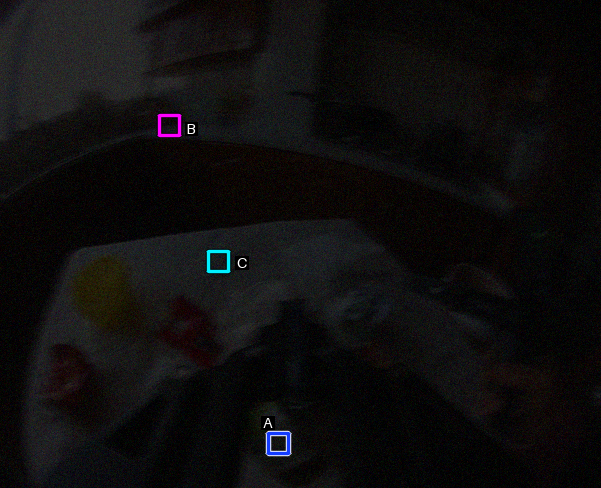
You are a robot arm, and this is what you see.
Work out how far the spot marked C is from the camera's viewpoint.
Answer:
37.6 cm
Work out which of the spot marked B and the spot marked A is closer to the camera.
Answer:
the spot marked A
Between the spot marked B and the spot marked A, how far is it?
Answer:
173.1 cm
